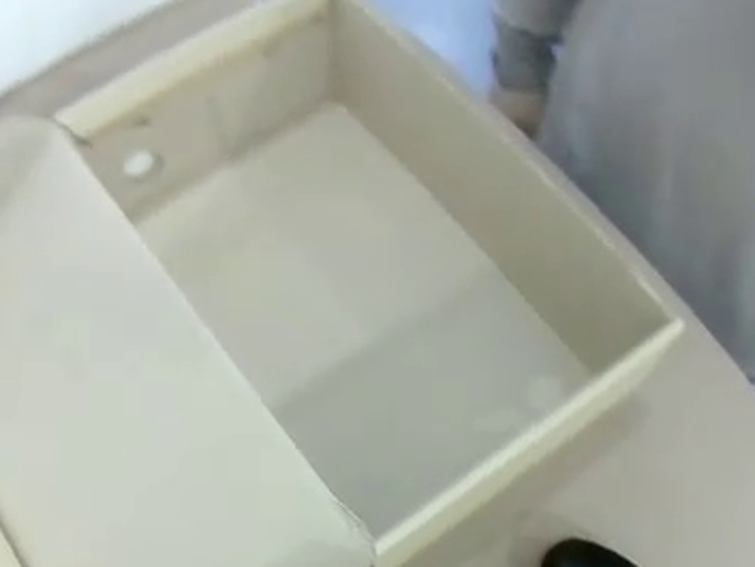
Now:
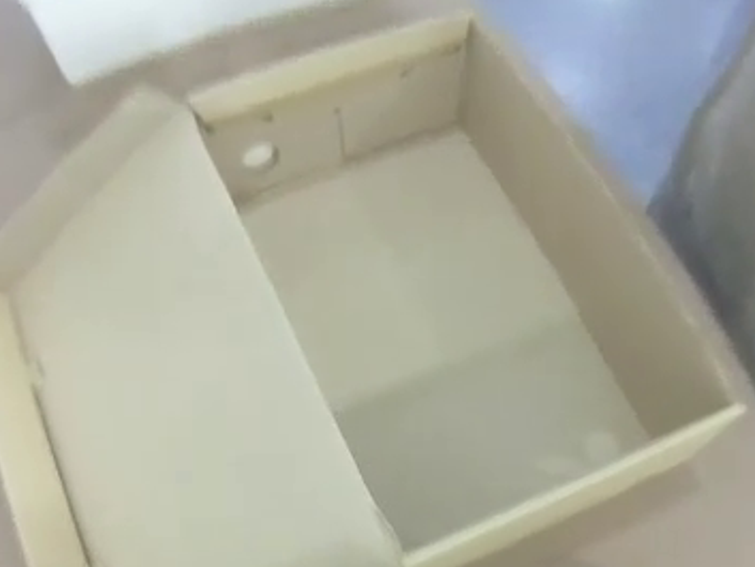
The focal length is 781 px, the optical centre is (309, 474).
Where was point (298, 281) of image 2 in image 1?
[206, 285]
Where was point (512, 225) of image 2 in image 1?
[412, 186]
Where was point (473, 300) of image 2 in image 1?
[388, 269]
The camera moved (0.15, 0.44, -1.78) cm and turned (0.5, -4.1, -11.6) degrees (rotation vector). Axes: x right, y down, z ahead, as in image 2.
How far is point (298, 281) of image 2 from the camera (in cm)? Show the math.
In image 1: (206, 285)
Lens distortion: small
With the camera's turn undone = (206, 285) rotated by (-0.5, 4.1, 11.6) degrees = (301, 282)
Parallax in x = 301 - 298 = 3 px, too small to triangulate
Estimated depth ≈ 54.4 cm
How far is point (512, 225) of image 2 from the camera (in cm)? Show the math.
In image 1: (412, 186)
Lens distortion: too large to triangulate
Estimated depth ≈ 52.0 cm
